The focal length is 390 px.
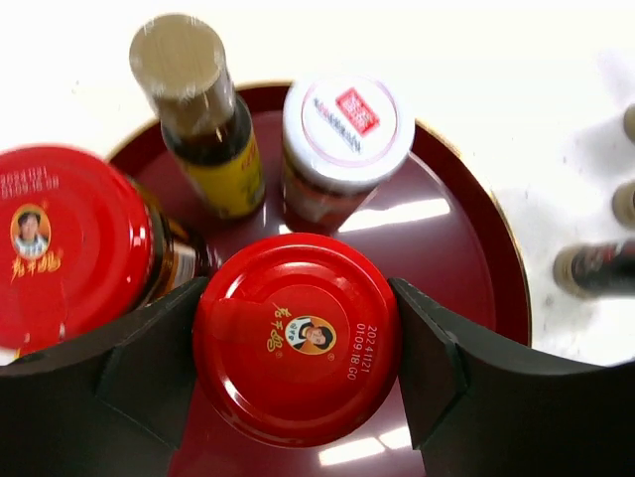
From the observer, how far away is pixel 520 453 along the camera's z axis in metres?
0.061

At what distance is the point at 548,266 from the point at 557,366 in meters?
0.256

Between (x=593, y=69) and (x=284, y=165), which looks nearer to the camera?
(x=284, y=165)

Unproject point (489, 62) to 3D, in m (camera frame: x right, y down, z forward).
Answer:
(0.140, -0.142, 0.299)

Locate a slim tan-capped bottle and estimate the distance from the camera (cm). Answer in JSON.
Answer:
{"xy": [189, 89], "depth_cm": 11.3}

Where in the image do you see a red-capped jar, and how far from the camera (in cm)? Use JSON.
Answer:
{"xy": [298, 298], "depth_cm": 12.0}

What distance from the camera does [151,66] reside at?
0.112 metres

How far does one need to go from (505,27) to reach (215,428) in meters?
0.365

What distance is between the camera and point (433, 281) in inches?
10.60

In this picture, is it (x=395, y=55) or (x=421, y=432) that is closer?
(x=421, y=432)

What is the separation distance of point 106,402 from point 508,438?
0.074 meters

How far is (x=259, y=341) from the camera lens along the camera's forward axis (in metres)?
0.118

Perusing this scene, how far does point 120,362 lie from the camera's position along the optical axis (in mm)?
81

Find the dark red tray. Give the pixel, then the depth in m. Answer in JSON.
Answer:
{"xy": [466, 248], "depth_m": 0.274}

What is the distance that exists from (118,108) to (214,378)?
0.746ft

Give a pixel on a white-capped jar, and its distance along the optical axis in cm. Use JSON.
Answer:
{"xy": [347, 120], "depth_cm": 17.6}

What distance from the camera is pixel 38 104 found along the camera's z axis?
26.2cm

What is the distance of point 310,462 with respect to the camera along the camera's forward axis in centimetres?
24.8

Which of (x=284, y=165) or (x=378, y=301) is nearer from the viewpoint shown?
(x=378, y=301)

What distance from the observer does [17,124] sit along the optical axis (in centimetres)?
25.9

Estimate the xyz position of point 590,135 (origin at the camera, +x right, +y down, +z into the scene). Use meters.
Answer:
(0.219, -0.085, 0.299)
